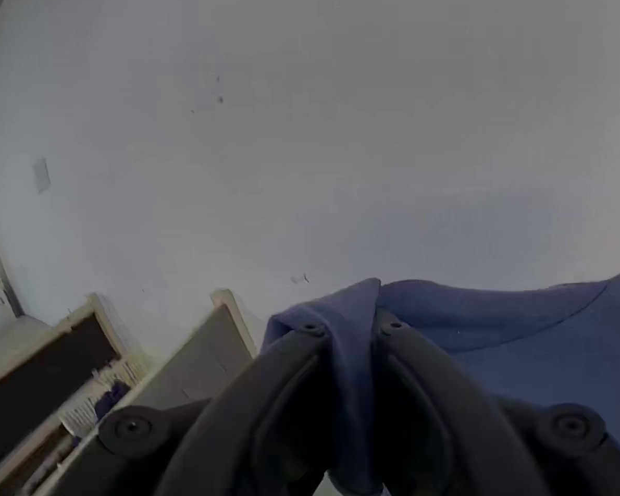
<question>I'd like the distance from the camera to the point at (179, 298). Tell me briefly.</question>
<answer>Approximately 108.1 centimeters.</answer>
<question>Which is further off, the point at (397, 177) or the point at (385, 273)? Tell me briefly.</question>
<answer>The point at (385, 273) sits farther back.</answer>
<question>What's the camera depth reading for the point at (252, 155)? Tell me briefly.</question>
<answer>Maybe 76.1 centimeters.</answer>
